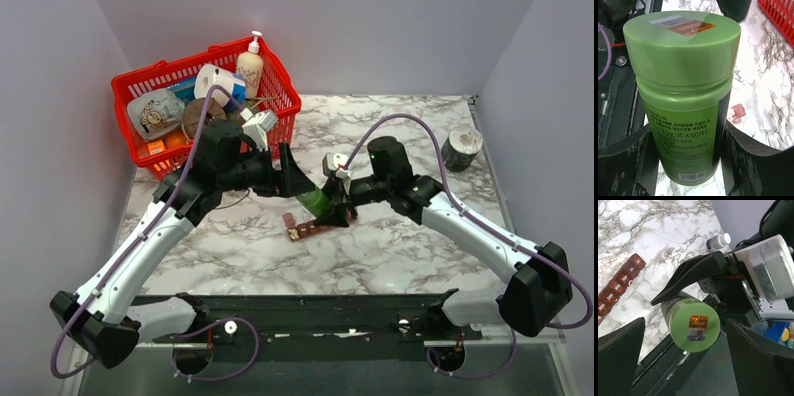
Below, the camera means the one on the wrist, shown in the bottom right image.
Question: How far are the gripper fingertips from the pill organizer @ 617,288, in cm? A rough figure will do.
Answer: 28 centimetres

